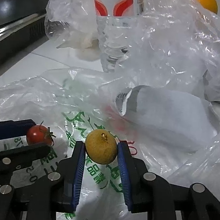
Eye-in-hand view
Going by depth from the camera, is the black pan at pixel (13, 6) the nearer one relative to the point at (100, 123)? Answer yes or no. no
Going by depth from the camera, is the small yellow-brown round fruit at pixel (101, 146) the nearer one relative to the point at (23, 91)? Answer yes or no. yes
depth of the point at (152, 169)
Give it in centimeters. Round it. 15cm
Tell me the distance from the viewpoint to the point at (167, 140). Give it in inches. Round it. 6in
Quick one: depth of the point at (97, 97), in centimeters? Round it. 14cm
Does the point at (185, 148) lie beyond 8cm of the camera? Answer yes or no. yes
